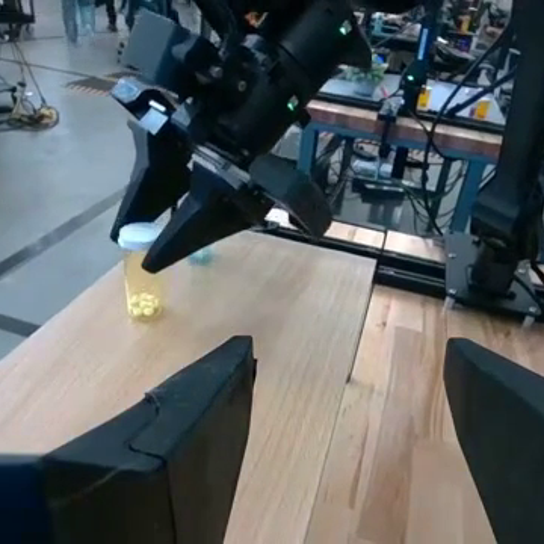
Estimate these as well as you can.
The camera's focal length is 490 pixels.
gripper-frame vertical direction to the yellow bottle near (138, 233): down
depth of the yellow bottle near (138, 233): 30.2 cm
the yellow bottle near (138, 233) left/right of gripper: left
